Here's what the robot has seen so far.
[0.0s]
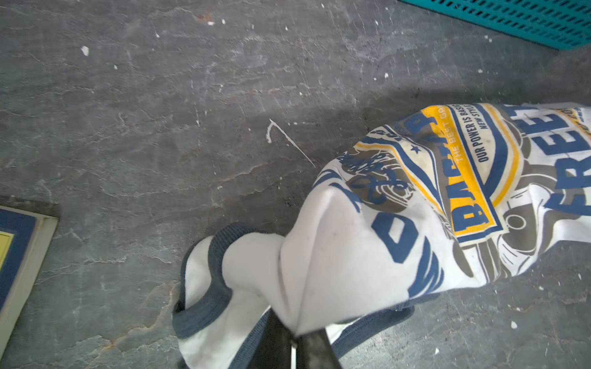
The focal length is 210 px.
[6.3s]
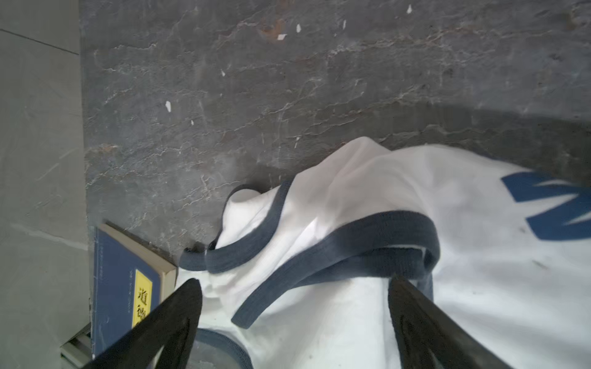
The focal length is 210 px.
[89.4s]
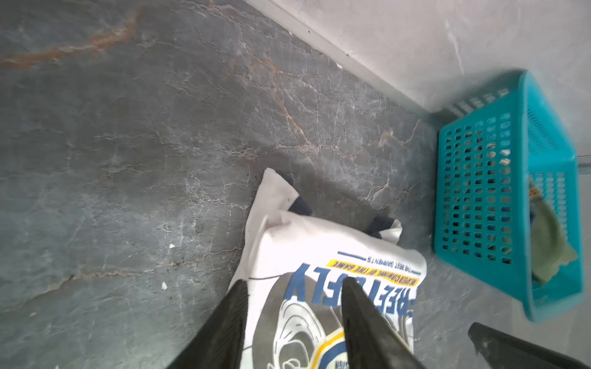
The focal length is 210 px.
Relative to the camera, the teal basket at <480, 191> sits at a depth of 25.8 centimeters.
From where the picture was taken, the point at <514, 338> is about 14.8 centimeters away.
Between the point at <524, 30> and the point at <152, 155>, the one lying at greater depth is the point at <524, 30>.
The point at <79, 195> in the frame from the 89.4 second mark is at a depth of 12.2 centimeters.
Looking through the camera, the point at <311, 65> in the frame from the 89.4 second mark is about 22.0 centimeters away.
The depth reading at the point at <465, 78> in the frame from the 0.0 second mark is 27.1 centimeters.
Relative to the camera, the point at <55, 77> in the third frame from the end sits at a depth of 20.6 centimeters.
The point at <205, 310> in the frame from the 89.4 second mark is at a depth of 15.2 centimeters.
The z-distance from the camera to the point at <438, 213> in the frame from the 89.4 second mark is 30.7 centimeters.
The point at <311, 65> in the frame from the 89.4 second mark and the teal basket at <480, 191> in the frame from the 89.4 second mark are 25.2 centimeters apart.
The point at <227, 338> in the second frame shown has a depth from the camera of 20.7 centimeters.
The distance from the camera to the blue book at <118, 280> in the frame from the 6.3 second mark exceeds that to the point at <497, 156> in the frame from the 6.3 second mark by 12.8 centimeters.
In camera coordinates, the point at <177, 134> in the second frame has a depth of 20.6 centimeters.
